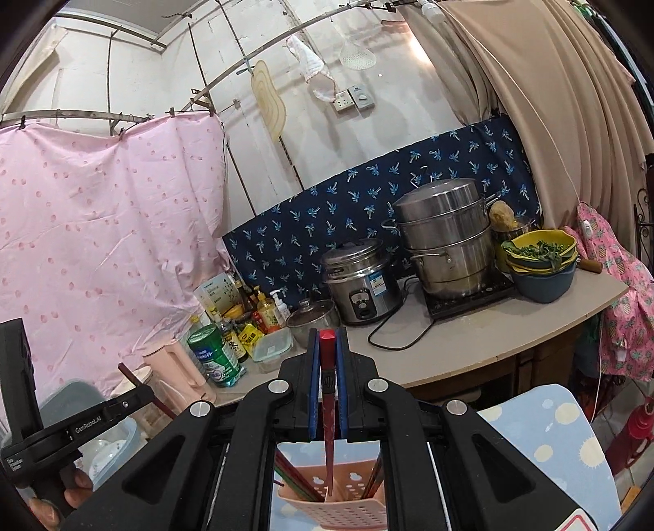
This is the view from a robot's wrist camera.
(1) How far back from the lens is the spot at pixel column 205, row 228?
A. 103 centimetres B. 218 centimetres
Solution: A. 103 centimetres
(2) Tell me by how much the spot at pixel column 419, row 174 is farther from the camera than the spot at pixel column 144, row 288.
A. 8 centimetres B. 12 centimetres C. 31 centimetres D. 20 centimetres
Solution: D. 20 centimetres
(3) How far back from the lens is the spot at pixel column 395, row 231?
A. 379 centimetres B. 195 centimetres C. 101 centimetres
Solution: C. 101 centimetres
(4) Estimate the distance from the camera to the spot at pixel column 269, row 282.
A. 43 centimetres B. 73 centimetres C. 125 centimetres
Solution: C. 125 centimetres
